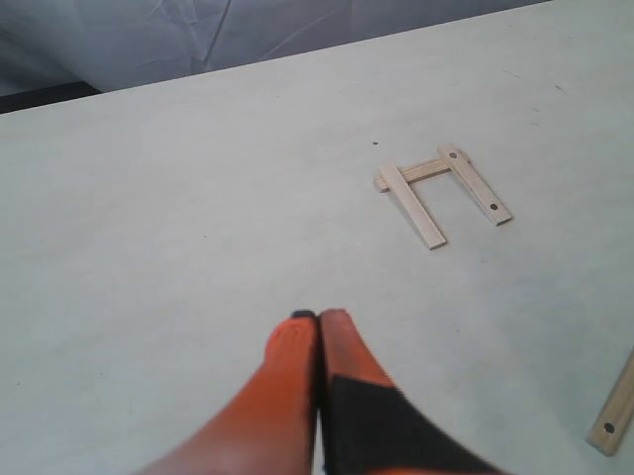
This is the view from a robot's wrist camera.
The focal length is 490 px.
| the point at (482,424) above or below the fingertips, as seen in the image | Below. |
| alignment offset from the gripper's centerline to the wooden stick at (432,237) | Right by 11 cm and down by 12 cm. |
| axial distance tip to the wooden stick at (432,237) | 35 cm. |
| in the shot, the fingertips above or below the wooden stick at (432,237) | Below. |
